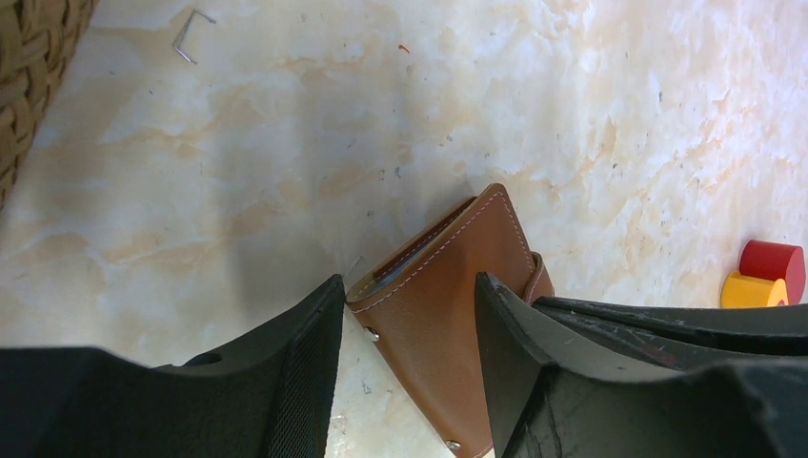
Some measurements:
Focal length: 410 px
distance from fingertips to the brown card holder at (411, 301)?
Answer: 0.3 in
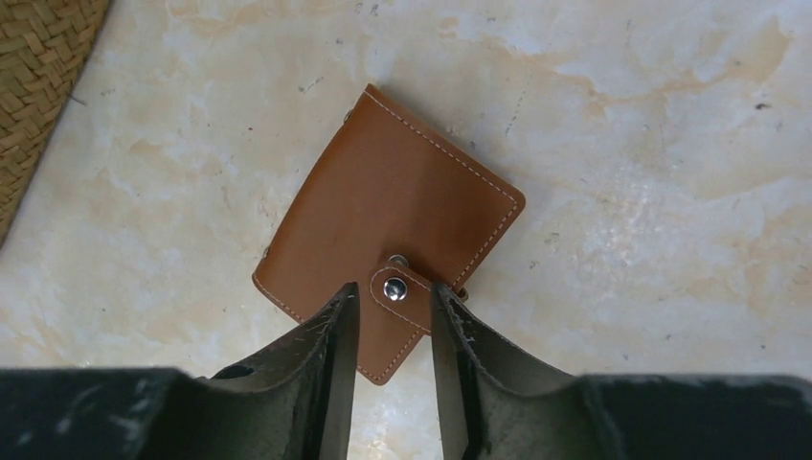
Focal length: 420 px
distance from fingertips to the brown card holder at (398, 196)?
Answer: 1.5 in
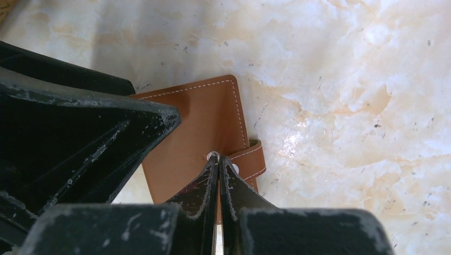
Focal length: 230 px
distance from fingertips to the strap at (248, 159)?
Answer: 0.8 in
